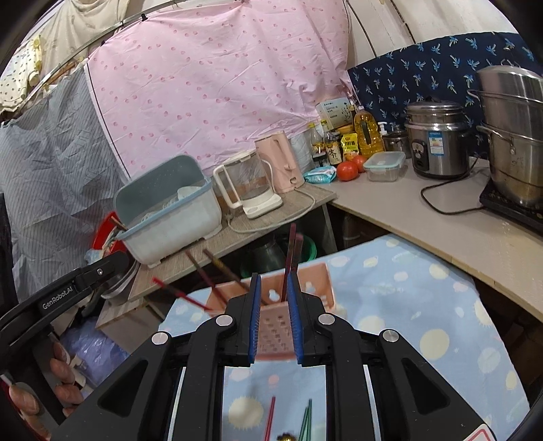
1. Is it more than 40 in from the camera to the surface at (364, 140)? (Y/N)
N.
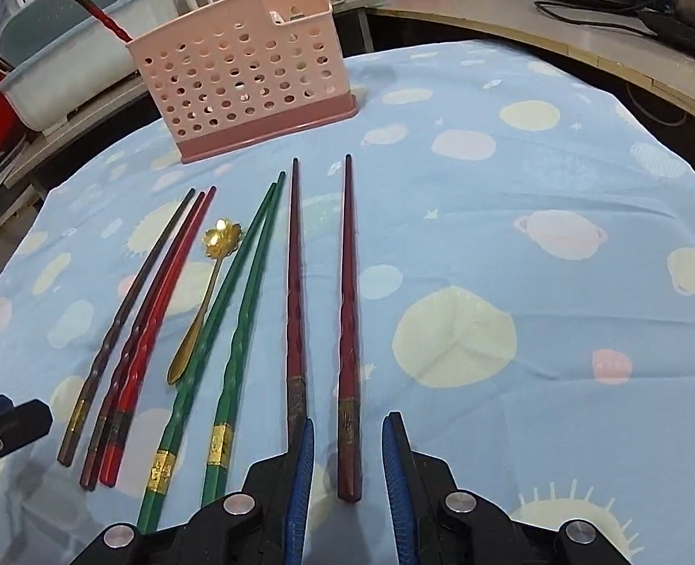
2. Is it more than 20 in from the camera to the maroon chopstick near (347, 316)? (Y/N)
N.
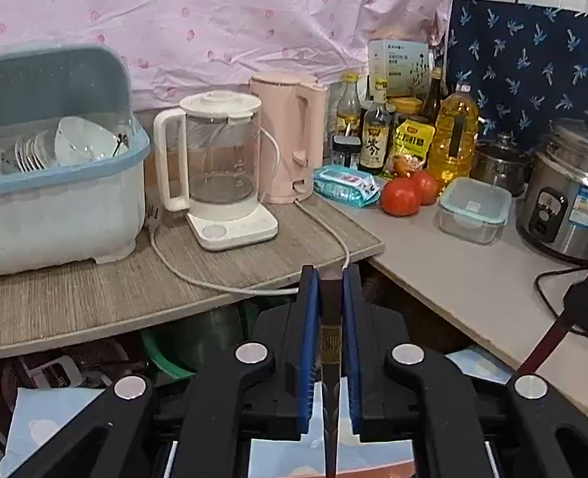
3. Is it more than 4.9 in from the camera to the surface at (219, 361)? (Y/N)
N.
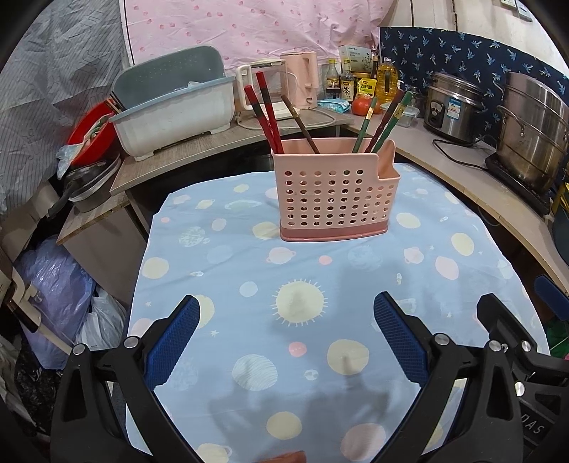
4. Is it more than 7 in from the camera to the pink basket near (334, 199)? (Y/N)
Y.
